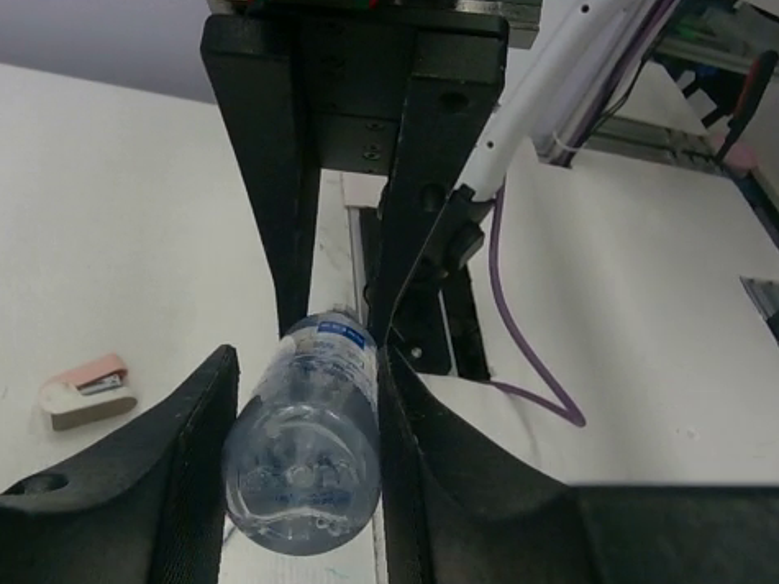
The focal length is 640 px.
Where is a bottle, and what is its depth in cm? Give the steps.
Pixel: (302, 473)
Edge pixels: (229, 435), (378, 431)
Size in pixels = √((378 − 229)² + (435 − 431)²) = 149 px
True size ≈ 2.8 cm
Distance from the camera = focal length × true size ÷ size in pixels = 640 × 2.8 ÷ 149 = 12.0 cm
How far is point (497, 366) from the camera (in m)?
0.599
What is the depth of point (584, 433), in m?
0.571
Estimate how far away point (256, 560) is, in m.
0.432
